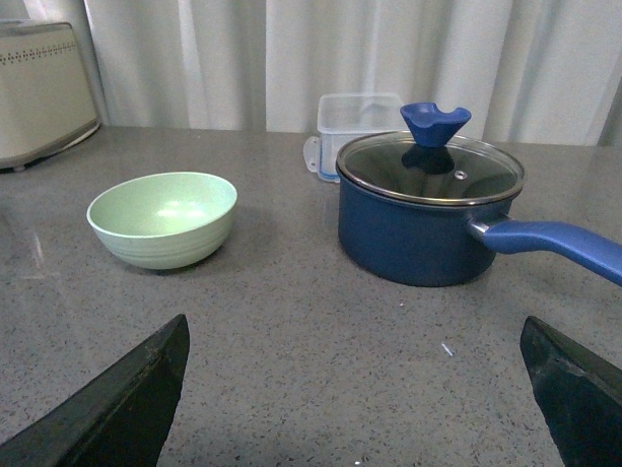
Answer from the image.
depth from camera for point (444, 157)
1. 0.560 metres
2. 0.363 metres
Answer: 2
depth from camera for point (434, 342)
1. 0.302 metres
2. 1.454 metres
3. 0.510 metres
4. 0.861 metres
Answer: 1
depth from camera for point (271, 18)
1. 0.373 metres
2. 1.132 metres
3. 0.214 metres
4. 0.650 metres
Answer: 4
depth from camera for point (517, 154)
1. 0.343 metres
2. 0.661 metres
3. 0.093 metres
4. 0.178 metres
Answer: 2
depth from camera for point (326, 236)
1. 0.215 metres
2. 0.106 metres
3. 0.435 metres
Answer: 3
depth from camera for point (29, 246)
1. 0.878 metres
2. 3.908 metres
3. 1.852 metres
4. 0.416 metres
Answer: 4
